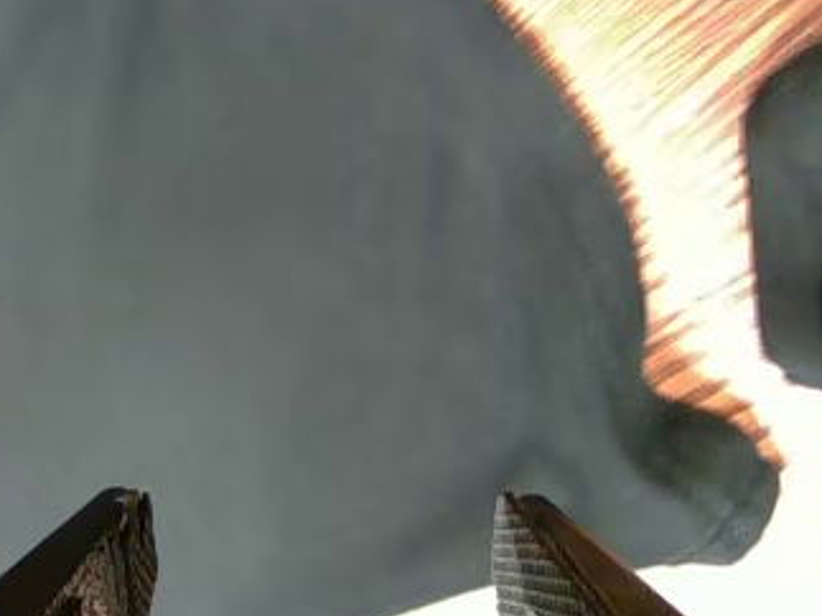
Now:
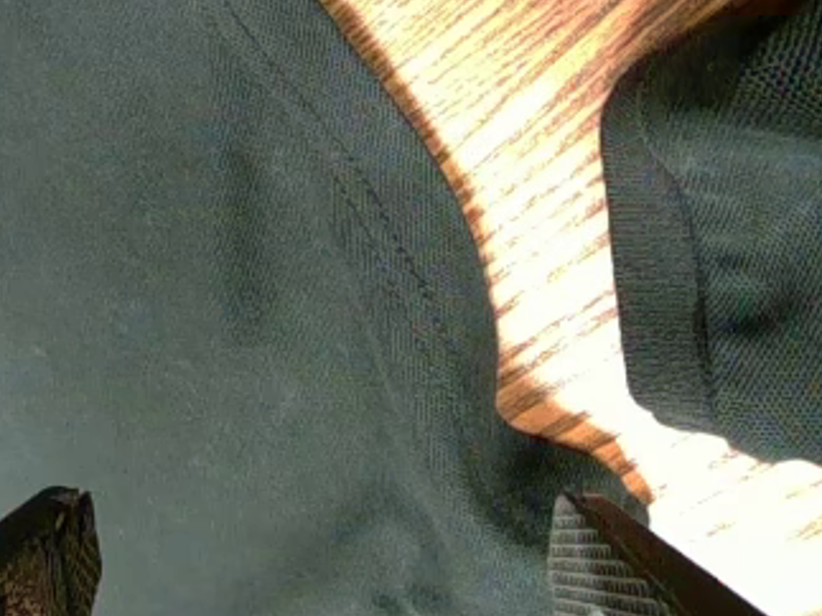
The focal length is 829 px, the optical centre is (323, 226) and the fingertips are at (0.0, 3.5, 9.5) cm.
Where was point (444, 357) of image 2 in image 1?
[600, 325]
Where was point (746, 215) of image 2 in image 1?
out of view
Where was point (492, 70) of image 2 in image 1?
[652, 81]
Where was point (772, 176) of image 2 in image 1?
out of view
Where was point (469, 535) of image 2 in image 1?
[613, 478]
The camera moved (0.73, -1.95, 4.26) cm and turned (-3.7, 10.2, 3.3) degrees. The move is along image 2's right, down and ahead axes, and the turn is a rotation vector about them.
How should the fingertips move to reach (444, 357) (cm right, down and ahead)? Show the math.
Same point in image 1: (600, 325)
Lens distortion: small
With the camera's turn undone = (600, 325) rotated by (3.7, -10.2, -3.3) degrees = (446, 257)
Disparity in y = 257 - 357 = -100 px
Pixels from centre = 257 - 226 = 31 px
Depth = (focal length * move down - pixels from centre * move ahead) / disparity = (829 * (-1.95) - 31 * 4.26) / (-100) = (-1616.55 - 132.06) / (-100) = -1748.61 / (-100) = 17.5 cm
Right of the camera = (x - centre x) * depth / focal length = (444 - 323) * 17.5 / 829 = 2.6 cm
Down from the camera = (y - centre y) * depth / focal length = (357 - 226) * 17.5 / 829 = 2.8 cm
Offset = (right, down, depth) - fingertips = (2.6, 2.8, 17.5) - (0.0, 3.5, 9.5) = (2.6, -0.7, 8.0) cm
Between the fingers? no
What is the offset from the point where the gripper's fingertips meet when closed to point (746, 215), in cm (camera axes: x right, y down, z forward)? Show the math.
Same point in image 1: out of view, so can't triangulate
Estimated depth ~ 13.3 cm
Right of the camera = (x - centre x) * depth / focal length = (746 - 323) * 13.3 / 829 = 6.8 cm
Down from the camera = (y - centre y) * depth / focal length = (215 - 226) * 13.3 / 829 = -0.2 cm
Offset = (right, down, depth) - fingertips = (6.8, -0.2, 13.3) - (0.0, 3.5, 9.5) = (6.8, -3.7, 3.8) cm
Between the fingers? no
